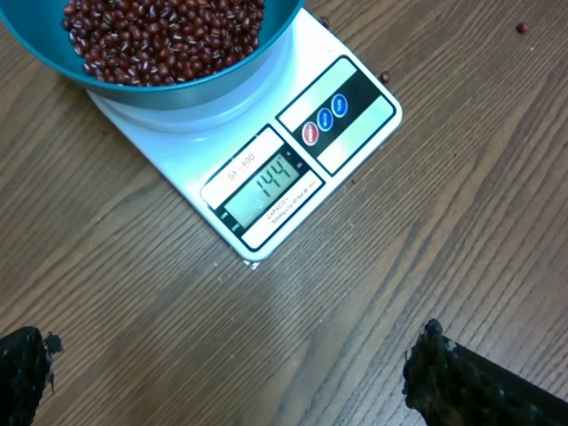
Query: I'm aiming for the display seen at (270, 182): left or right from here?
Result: right
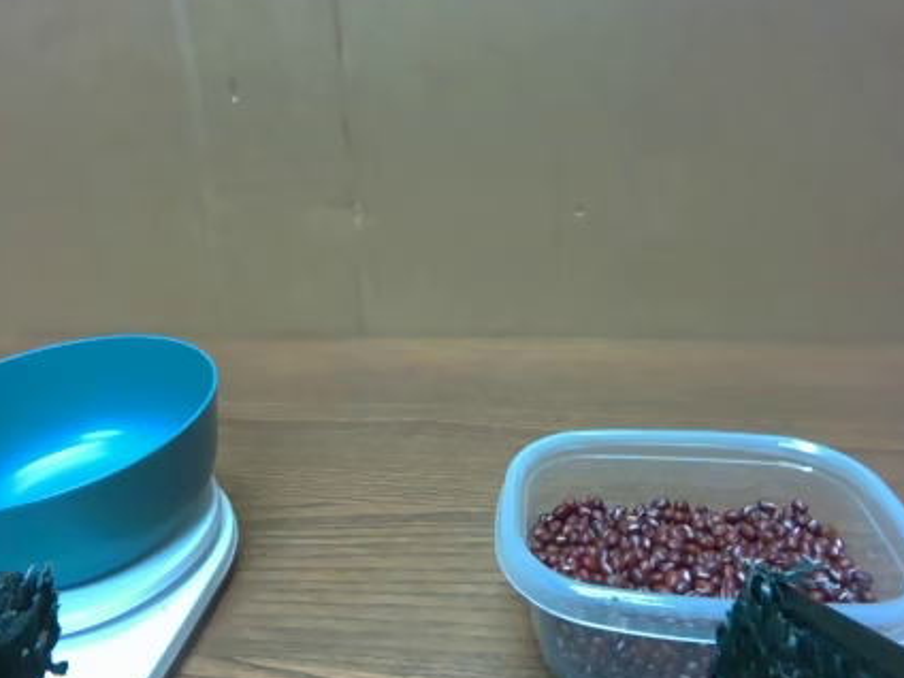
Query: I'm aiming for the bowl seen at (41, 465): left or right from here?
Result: left
